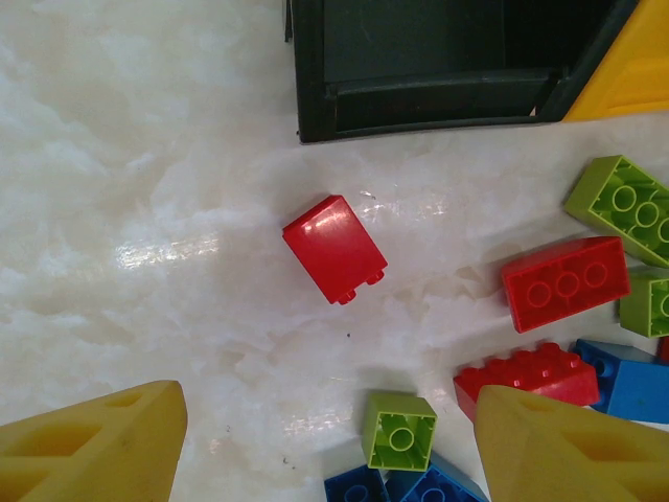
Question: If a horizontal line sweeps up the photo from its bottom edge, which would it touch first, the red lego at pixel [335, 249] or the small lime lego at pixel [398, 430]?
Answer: the small lime lego

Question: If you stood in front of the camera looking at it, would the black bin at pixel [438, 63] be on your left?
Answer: yes

